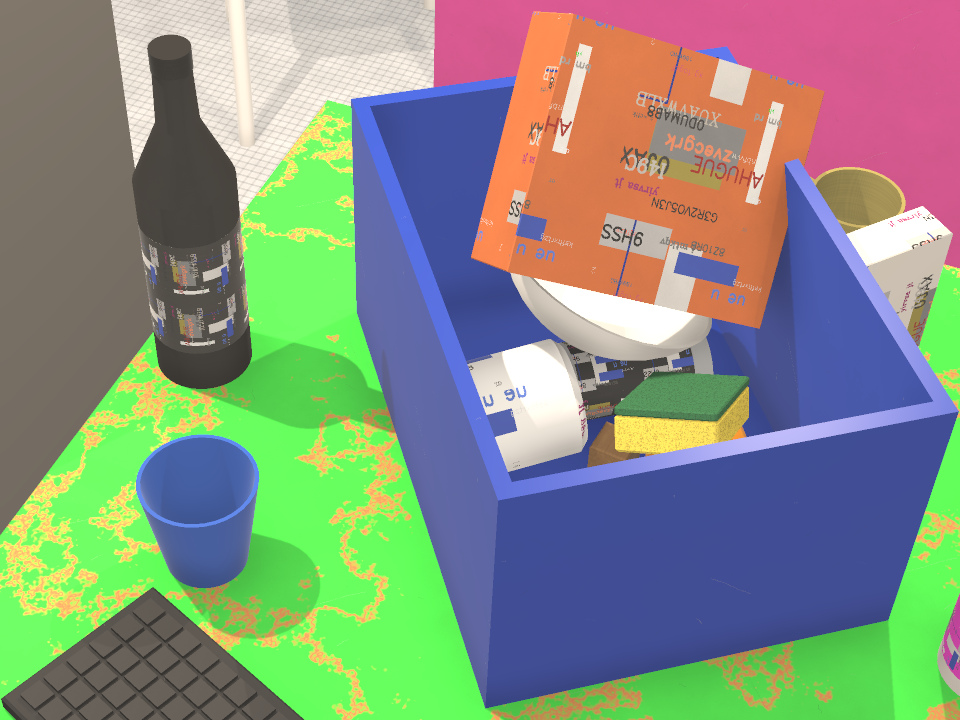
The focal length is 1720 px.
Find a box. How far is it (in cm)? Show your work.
Pixel: (644, 170)
Opposite edges: (502, 133), (786, 205)
Size in the image = √((786 − 502)² + (205 − 133)²) = 293 px
True size ≈ 21.8 cm
Depth = focal length × true size ÷ size in the image = 1720 × 21.8 ÷ 293 = 128.0 cm
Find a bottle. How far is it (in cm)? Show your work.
Pixel: (190, 232)
Opposite edges: (137, 218), (238, 204)
Size in the image = √((238 − 137)² + (218 − 204)²) = 102 px
True size ≈ 7.4 cm
Depth = focal length × true size ÷ size in the image = 1720 × 7.4 ÷ 102 = 124.8 cm
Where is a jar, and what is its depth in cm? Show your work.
Pixel: (531, 403)
Opposite edges: (515, 348), (546, 460)
Size in the image = √((546 − 515)² + (460 − 348)²) = 116 px
True size ≈ 8.4 cm
Depth = focal length × true size ÷ size in the image = 1720 × 8.4 ÷ 116 = 124.6 cm
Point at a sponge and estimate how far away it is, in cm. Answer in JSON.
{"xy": [681, 412], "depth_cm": 114.8}
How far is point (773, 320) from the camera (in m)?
1.32
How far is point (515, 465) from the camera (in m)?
1.24
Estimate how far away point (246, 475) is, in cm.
122.4
